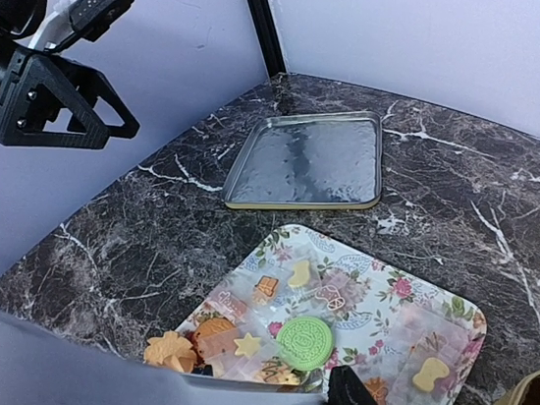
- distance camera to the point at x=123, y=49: 0.483 m
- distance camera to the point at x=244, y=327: 0.264 m
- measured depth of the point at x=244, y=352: 0.243 m
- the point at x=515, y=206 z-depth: 0.284 m
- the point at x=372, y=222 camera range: 0.323 m
